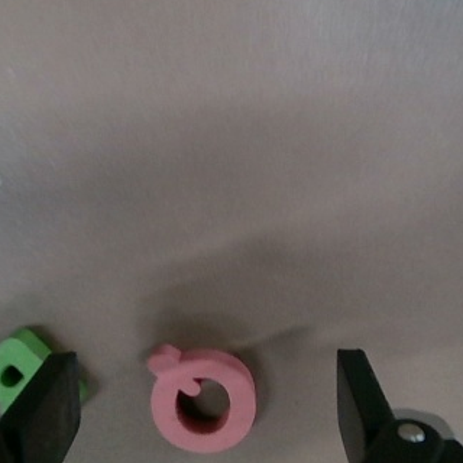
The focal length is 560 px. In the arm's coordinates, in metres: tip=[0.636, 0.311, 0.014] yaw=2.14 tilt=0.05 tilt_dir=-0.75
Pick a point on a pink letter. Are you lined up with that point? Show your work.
Pink letter: pixel (198, 397)
Where the gripper would land: (209, 356)
Gap right in the image ≈ -0.005 m
Gap up in the image ≈ -0.017 m
Image right, in the arm's axes = (cos(yaw), sin(yaw)) = (cos(2.14), sin(2.14)) = (-0.539, 0.842)
Image up, in the arm's axes = (-sin(yaw), cos(yaw)) = (-0.842, -0.539)
Move = gap right * image right + gap up * image up = -0.005 * (-0.539, 0.842) + (-0.017) * (-0.842, -0.539) = (0.017, 0.005) m
New position = tip + move = (0.636, 0.311) + (0.017, 0.005) = (0.653, 0.316) m
Length of the move = sqrt(0.017^2 + 0.005^2) = 0.018 m
Lined up (within 0.02 m)? 0.018 < 0.02, so yes
